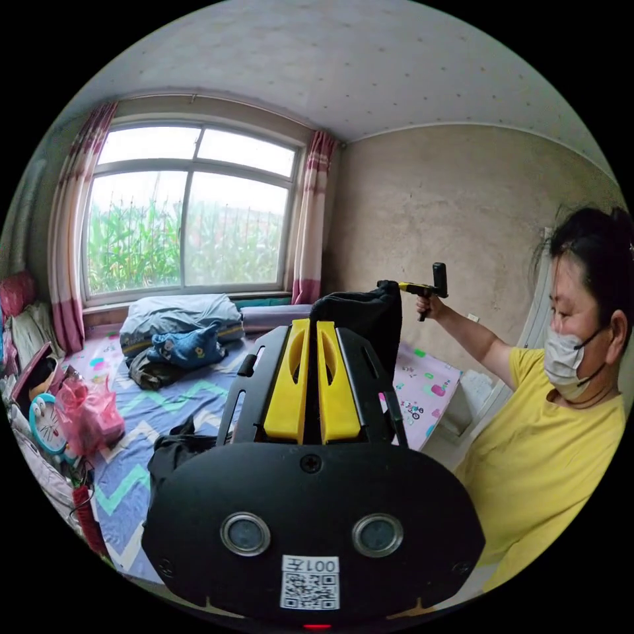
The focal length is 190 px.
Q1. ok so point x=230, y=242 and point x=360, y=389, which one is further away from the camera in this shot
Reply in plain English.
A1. Point x=230, y=242 is the farther one.

